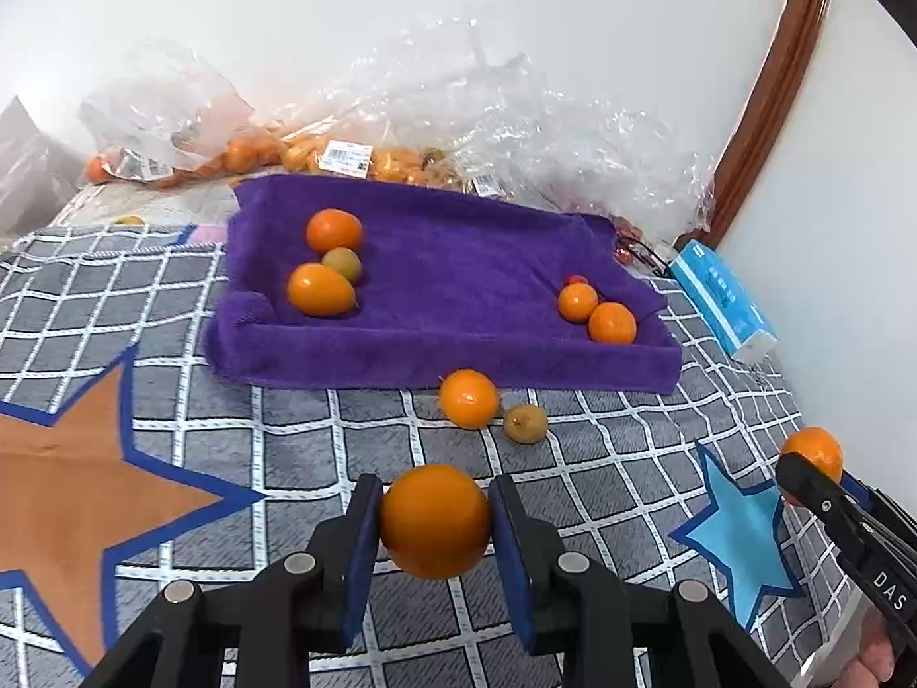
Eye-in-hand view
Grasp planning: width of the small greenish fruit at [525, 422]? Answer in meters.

It's about 0.026 meters across.

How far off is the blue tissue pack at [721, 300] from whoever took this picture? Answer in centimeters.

I'd estimate 38.9 centimeters.

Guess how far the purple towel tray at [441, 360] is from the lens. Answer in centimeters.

22.4 centimeters, roughly.

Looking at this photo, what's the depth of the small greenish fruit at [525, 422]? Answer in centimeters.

22.1 centimeters or so.

